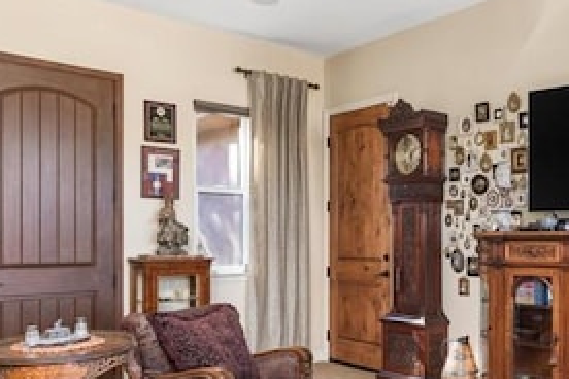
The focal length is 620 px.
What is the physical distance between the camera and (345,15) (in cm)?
494

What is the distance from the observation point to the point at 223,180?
18.2 ft

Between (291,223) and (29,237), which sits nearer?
(29,237)

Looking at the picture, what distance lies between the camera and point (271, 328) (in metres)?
5.36

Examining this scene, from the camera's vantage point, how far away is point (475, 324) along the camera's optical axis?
4.37m

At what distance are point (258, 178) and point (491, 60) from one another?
218 cm

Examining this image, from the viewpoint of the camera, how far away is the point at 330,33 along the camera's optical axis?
5.40 m

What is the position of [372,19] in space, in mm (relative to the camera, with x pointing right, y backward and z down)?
(732, -5017, -1350)

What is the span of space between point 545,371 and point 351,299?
230cm

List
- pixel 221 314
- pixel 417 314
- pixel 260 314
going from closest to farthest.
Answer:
pixel 221 314, pixel 417 314, pixel 260 314

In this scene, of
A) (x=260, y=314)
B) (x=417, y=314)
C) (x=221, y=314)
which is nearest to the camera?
(x=221, y=314)

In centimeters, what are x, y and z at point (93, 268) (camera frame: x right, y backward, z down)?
(-134, -475, 60)

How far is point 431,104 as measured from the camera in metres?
4.93

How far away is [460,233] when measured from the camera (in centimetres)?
454

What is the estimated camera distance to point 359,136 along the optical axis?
5565 mm

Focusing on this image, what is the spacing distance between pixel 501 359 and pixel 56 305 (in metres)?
3.09

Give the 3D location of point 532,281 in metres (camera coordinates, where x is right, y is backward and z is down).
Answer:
(1.50, -3.48, 0.55)

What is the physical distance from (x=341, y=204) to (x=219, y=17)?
1885 mm

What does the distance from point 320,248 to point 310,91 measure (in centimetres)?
149

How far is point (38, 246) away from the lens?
4.58 meters

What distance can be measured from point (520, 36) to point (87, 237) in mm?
3418

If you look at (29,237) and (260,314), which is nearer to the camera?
(29,237)

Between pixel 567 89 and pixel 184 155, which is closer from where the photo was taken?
pixel 567 89
